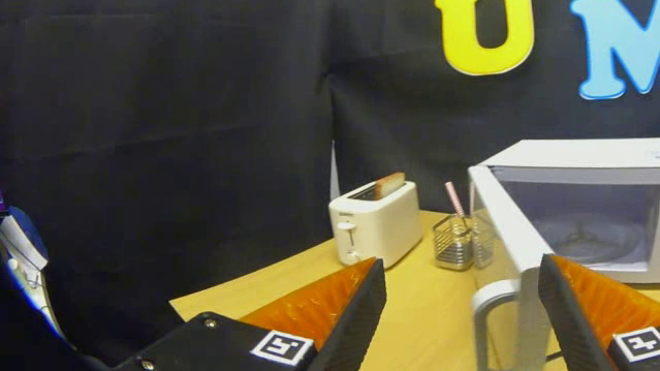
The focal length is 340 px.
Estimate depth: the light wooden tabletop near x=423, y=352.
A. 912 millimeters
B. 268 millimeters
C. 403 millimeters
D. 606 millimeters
C

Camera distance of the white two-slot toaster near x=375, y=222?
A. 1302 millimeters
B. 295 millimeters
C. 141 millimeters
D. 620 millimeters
D

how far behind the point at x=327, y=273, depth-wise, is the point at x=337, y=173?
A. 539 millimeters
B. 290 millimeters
A

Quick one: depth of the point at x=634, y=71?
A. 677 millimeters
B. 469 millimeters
B

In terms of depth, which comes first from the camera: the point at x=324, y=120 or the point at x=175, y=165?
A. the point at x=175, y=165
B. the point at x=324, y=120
A

